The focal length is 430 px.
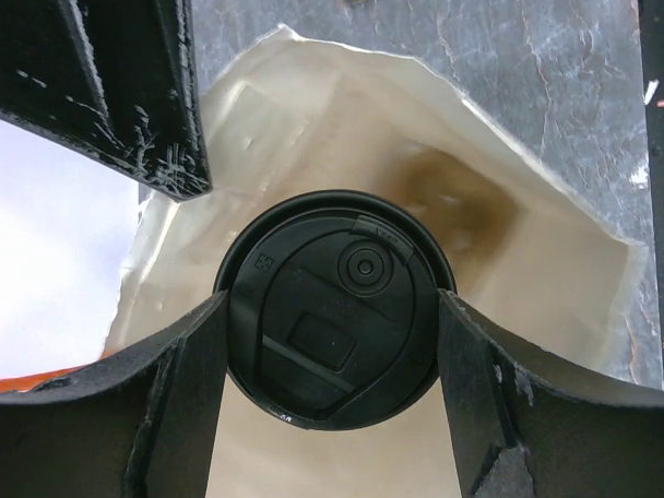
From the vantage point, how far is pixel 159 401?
3.48 inches

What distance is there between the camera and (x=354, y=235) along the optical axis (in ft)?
0.463

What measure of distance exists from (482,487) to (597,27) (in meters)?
0.369

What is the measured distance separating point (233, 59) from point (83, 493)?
616 millimetres

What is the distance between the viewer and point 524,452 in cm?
7.8

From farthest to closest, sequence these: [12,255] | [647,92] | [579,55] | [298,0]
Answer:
[12,255] > [298,0] > [579,55] > [647,92]

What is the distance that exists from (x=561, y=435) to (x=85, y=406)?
72mm

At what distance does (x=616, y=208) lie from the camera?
319 millimetres

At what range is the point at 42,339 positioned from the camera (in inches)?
24.44

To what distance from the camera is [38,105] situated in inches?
4.03

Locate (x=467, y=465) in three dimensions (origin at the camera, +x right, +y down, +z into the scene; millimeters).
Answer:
(36, 58, 113)

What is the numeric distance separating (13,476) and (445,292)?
117mm

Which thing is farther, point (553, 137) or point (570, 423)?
point (553, 137)

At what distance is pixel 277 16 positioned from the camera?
1.780 feet

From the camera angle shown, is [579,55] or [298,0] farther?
[298,0]

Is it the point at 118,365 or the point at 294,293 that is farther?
the point at 294,293

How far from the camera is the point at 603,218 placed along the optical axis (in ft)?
1.058

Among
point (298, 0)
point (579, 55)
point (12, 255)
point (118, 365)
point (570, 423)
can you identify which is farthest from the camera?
point (12, 255)

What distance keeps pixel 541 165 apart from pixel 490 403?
311 millimetres

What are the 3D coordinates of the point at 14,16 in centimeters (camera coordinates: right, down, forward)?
(-6.7, -4.9, 9.1)

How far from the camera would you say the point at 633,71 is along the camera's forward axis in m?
0.315

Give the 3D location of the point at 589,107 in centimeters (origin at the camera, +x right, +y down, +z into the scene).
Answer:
(20.4, -11.2, 33.2)

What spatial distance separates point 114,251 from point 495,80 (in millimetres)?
623
